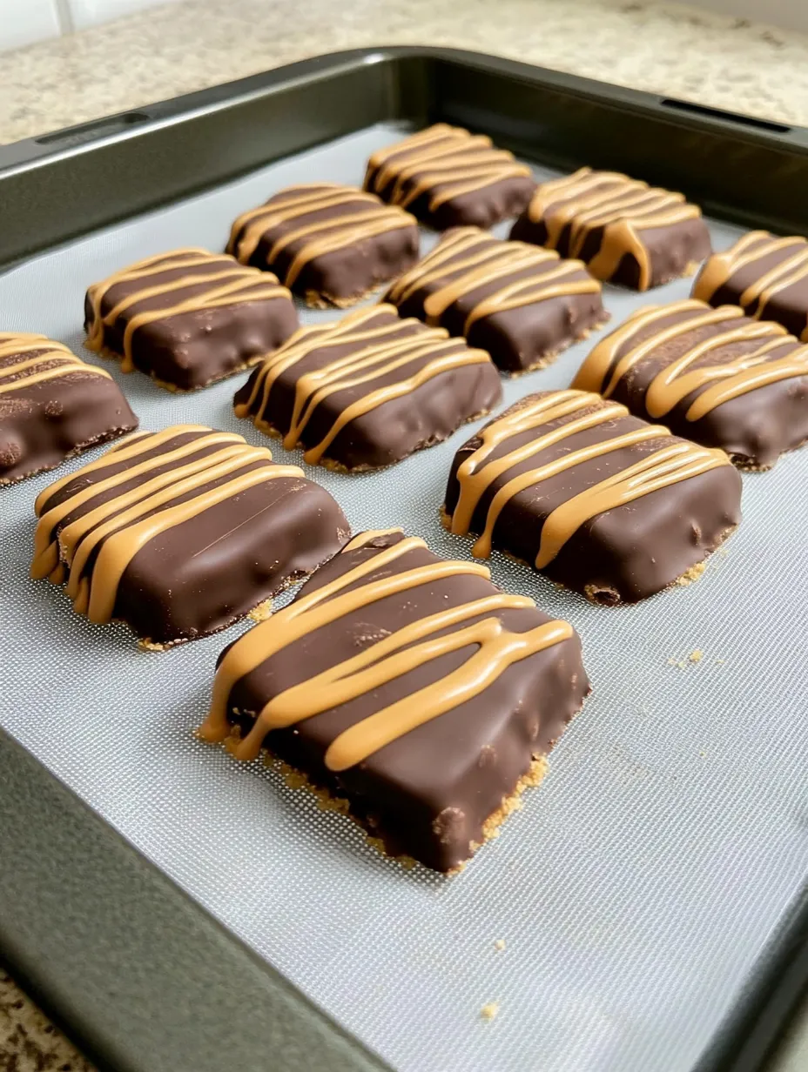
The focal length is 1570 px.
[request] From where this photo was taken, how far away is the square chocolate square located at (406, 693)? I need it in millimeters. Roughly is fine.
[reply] 248mm
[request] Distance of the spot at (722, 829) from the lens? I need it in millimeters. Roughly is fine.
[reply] 250mm
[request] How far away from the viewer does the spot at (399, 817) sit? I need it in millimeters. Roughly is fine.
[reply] 241mm
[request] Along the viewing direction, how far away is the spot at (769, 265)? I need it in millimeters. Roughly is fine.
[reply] 366mm
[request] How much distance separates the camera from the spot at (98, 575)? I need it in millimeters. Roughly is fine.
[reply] 277mm
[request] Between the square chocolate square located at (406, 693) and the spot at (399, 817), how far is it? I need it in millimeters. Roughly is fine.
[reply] 20mm
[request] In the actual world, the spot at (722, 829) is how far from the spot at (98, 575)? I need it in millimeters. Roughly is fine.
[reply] 115mm
